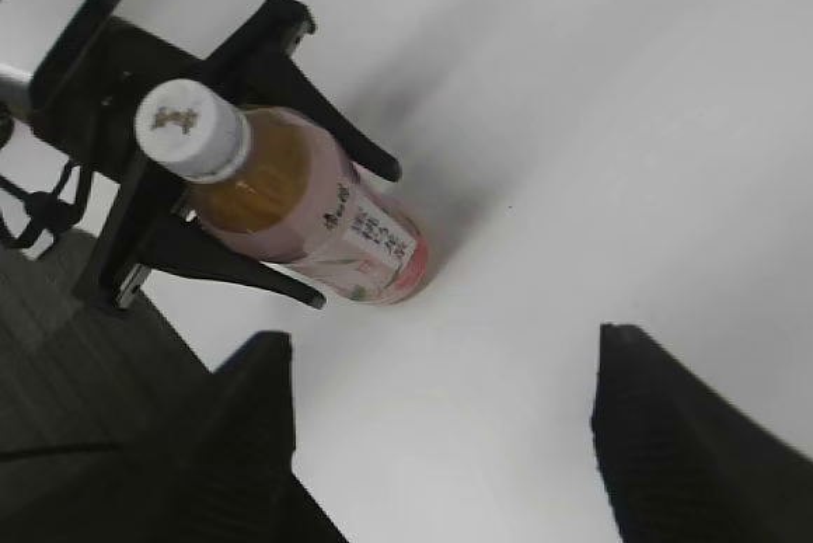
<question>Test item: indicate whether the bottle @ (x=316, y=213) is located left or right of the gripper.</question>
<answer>left</answer>
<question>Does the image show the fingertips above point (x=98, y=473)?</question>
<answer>yes</answer>
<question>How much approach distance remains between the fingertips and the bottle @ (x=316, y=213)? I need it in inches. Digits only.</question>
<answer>5.9</answer>
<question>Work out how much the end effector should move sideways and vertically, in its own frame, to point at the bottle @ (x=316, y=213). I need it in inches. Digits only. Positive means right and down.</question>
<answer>[-1.9, 1.2]</answer>
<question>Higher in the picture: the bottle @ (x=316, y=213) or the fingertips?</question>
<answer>the bottle @ (x=316, y=213)</answer>
